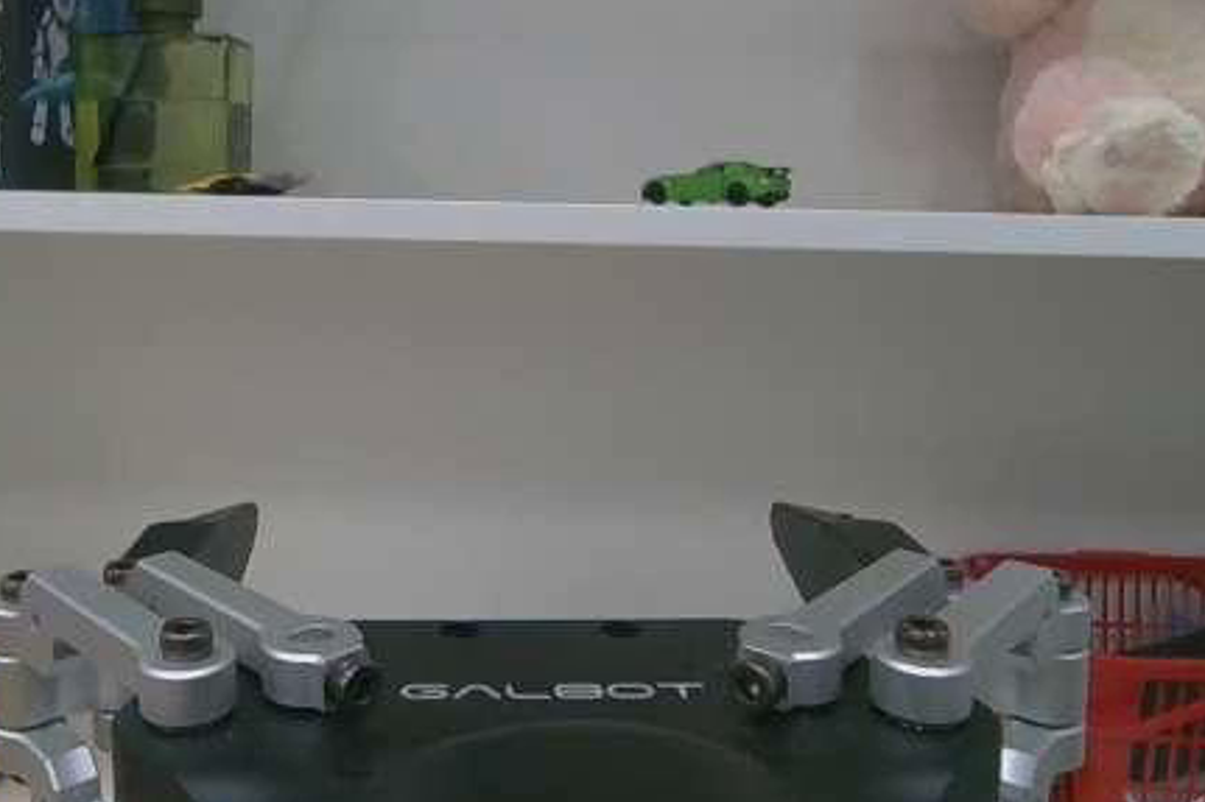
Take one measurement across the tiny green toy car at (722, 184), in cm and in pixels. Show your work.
True span: about 7.9 cm
Opposite edges: (644, 184), (789, 184)
Apparent span = 789 - 644 = 145 px
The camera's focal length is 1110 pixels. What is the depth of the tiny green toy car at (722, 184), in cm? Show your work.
Distance from the camera = focal length * true span / apparent span = 1110 * 7.9 / 145 = 60.5 cm
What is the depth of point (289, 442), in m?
0.754
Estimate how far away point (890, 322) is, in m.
0.744
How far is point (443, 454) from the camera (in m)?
0.753
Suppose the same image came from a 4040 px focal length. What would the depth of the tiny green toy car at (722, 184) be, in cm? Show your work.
Distance from the camera = focal length * true span / apparent span = 4040 * 7.9 / 145 = 220.1 cm
